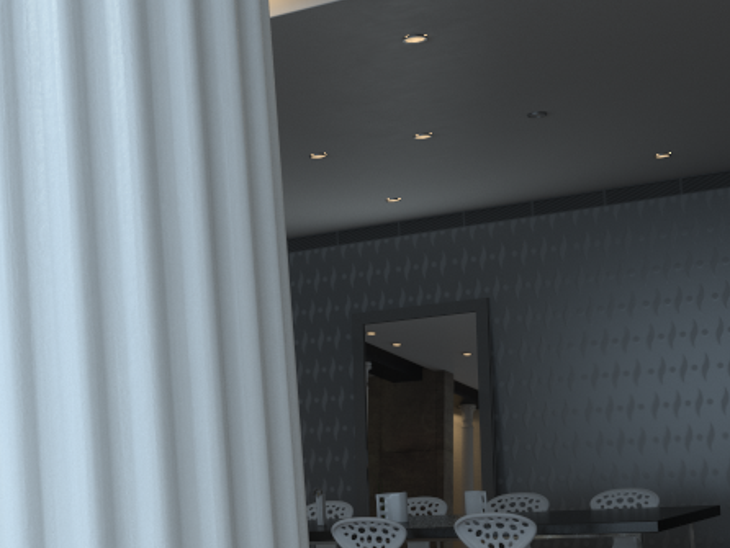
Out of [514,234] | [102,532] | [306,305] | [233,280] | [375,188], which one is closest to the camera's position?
[102,532]

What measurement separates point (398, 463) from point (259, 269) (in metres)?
11.2

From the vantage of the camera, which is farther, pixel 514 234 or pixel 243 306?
pixel 514 234

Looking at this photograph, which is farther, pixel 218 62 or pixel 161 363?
pixel 218 62

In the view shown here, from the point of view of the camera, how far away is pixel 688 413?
10669 mm

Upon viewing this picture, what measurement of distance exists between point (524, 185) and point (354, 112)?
2994 millimetres

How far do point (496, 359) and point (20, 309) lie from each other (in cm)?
1104

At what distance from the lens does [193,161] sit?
18.4 inches

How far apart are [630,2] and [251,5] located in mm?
6051

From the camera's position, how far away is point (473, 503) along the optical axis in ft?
27.3

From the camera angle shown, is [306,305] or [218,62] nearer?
[218,62]

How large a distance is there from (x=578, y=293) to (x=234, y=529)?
1079cm

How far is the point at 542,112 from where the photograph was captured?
8.31 m

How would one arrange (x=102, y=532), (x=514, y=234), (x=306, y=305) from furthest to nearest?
(x=306, y=305)
(x=514, y=234)
(x=102, y=532)

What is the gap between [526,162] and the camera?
980cm

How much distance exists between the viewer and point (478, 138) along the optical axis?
889cm

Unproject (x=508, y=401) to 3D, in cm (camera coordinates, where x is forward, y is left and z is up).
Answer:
(1132, -111, -99)

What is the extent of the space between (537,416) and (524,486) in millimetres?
554

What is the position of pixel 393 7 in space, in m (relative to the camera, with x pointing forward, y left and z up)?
(6.13, -0.11, 1.09)

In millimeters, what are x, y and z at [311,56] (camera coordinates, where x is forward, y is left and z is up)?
(6771, 249, 992)

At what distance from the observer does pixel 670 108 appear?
8505 mm

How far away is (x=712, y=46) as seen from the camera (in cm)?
720

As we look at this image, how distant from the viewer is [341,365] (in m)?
12.0
